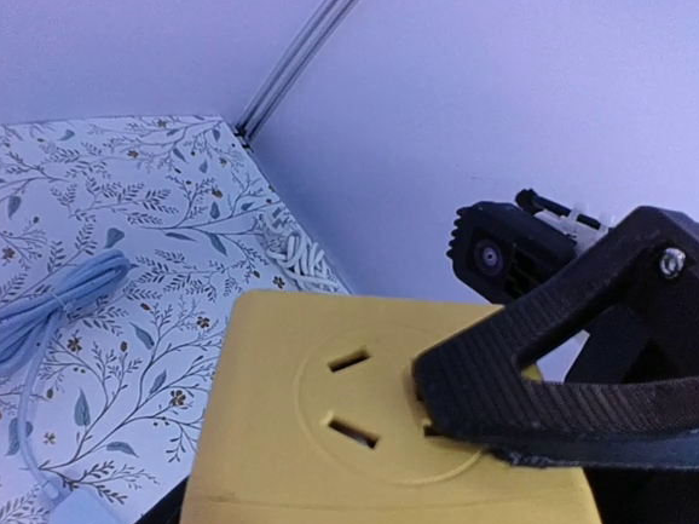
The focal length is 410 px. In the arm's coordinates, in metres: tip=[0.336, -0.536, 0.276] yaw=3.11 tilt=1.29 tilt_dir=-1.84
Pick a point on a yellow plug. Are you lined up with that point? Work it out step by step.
Yellow plug: pixel (325, 474)
Spot straight below the gripper: (354, 495)
Error right in the picture: about -0.033 m
Error up in the picture: about -0.010 m, ignoring height (the point only appears above the landing spot because of the viewpoint)
Picture right, in the arm's axes = (cos(yaw), sin(yaw)) = (cos(3.11), sin(3.11)) = (-1.000, 0.032)
Picture up, in the arm's axes = (-sin(yaw), cos(yaw)) = (-0.032, -1.000)
Move = error right * picture right + error up * picture up = -0.033 * (-1.000, 0.032) + (-0.010) * (-0.032, -1.000) = (0.033, 0.009) m
Goal = tip + move = (0.336, -0.536) + (0.033, 0.009) = (0.369, -0.527) m
Distance to move = sqrt(0.033^2 + 0.009^2) = 0.034 m
Lined up (within 0.02 m)? 0.034 >= 0.02, so no
